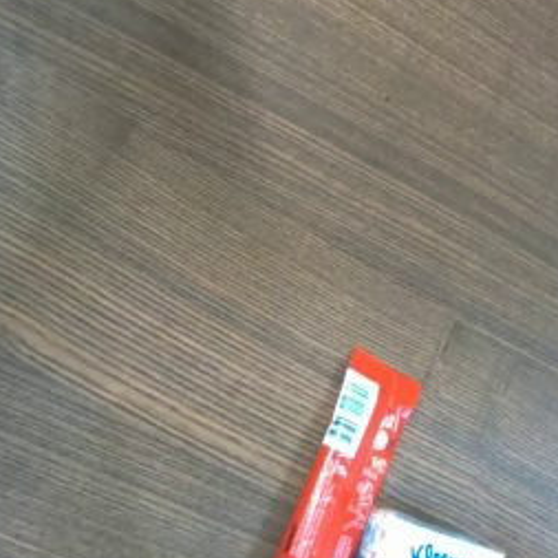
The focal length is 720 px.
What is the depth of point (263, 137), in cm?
30.7
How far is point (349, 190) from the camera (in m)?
0.315
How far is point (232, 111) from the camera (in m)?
0.304
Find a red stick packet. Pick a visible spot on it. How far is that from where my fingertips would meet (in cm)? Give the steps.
Where the fingertips would meet: pixel (258, 477), depth: about 9.5 cm
Red stick packet: pixel (378, 400), depth: about 30.0 cm
Ahead = object depth - fingertip depth = 30.0 - 9.5 = 20.5 cm
Right of the fingertips: about 4.8 cm
Down from the fingertips: about 4.0 cm
Total distance = sqrt(ahead^2 + right^2 + down^2) = sqrt(20.5^2 + 4.8^2 + 4.0^2) = 21.4 cm
